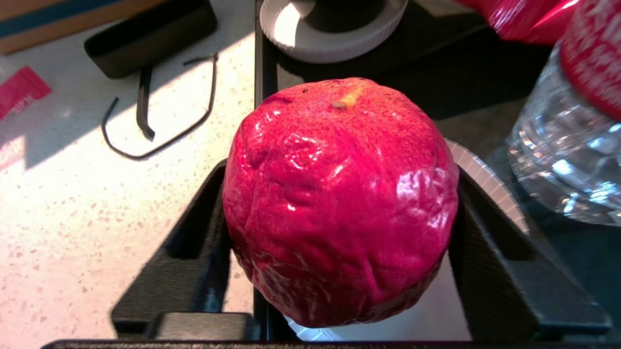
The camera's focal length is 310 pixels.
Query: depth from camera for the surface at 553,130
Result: 11.0 centimetres
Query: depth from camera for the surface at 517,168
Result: 14.3 centimetres
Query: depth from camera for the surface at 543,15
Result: 14.9 centimetres
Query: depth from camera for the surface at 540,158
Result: 12.3 centimetres
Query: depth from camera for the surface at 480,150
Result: 16.9 centimetres
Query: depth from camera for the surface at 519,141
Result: 13.7 centimetres
